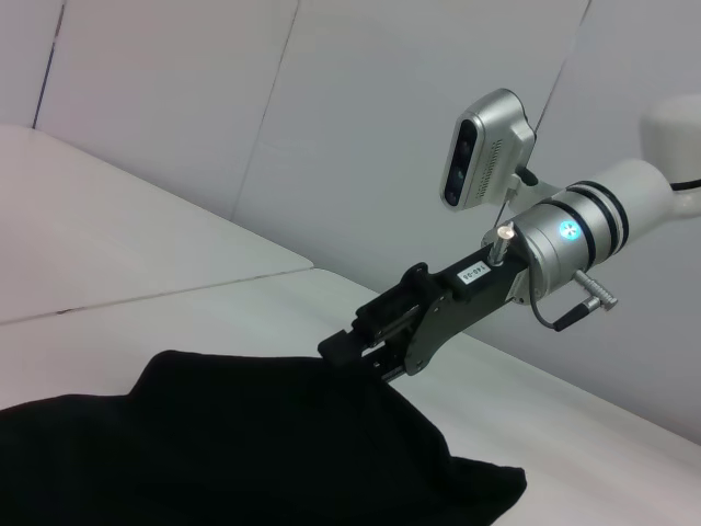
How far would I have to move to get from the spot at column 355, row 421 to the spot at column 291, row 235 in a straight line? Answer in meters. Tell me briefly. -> 0.522 metres
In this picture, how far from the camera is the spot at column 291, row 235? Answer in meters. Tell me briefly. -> Approximately 0.973 metres.
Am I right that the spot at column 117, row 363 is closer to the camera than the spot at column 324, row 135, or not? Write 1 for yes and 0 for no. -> 1
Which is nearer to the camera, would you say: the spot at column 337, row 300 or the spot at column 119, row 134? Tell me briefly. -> Closer: the spot at column 337, row 300
